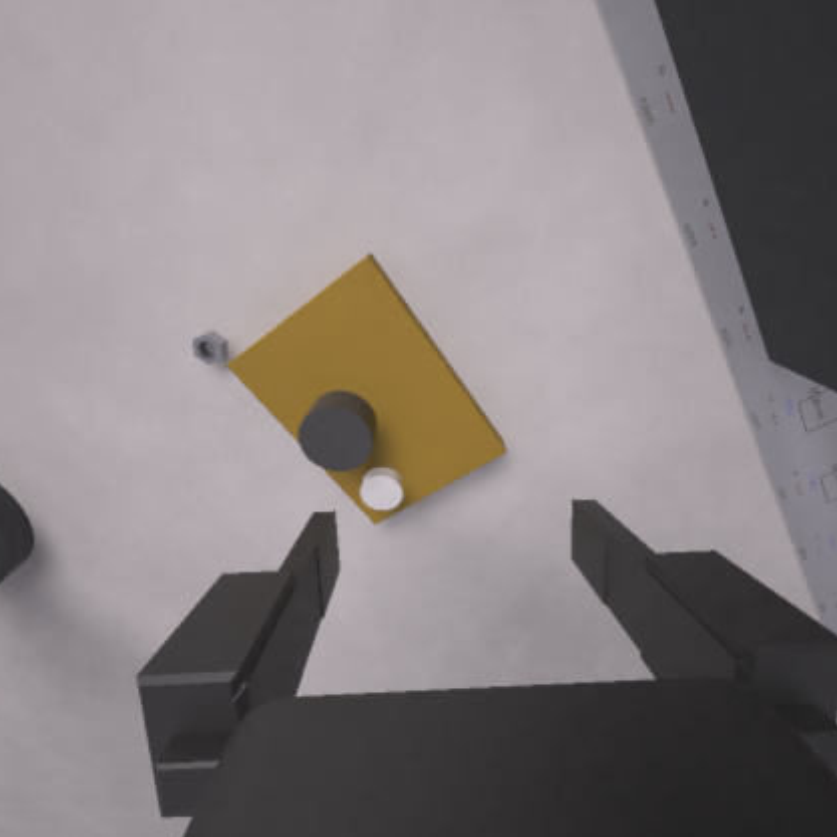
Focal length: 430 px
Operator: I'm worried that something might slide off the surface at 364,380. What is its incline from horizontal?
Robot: Around 0 degrees.
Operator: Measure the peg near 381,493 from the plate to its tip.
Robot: Around 0.8 centimeters.
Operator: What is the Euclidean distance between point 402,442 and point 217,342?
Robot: Around 9.5 centimeters.
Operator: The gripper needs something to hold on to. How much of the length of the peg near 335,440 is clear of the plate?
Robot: Around 1.7 centimeters.
